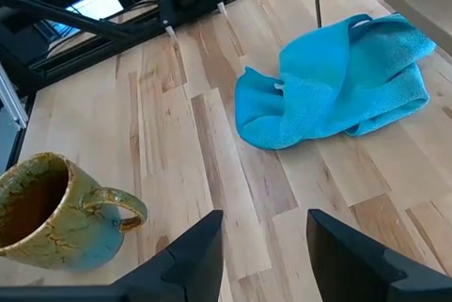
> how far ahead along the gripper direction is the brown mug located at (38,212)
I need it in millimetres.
It's 192 millimetres.
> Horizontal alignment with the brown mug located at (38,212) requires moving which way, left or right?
That's left.
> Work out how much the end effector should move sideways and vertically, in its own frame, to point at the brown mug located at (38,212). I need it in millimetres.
Move 229 millimetres to the left and 100 millimetres down.
